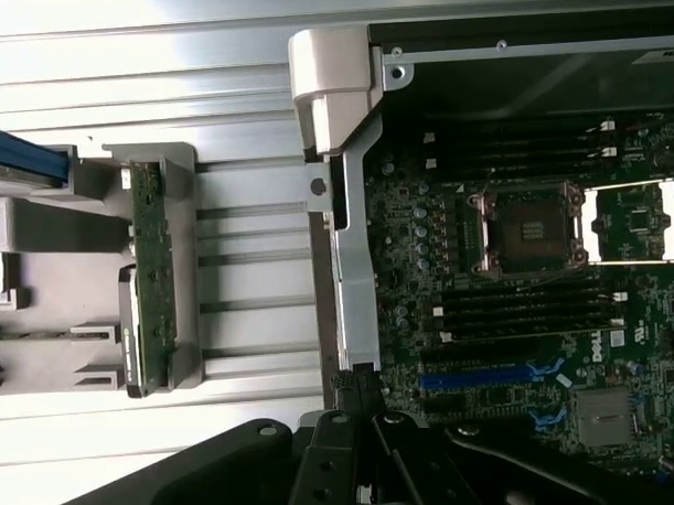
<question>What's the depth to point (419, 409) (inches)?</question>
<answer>Roughly 14.0 inches</answer>
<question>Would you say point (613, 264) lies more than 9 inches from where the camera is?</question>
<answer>Yes</answer>
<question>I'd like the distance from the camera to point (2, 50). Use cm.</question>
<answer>Roughly 36.5 centimetres</answer>
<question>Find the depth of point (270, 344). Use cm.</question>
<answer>Roughly 37.0 centimetres</answer>
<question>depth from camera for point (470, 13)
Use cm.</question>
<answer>Roughly 37.1 centimetres</answer>
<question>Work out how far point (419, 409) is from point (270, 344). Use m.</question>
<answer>Roughly 0.135 metres</answer>
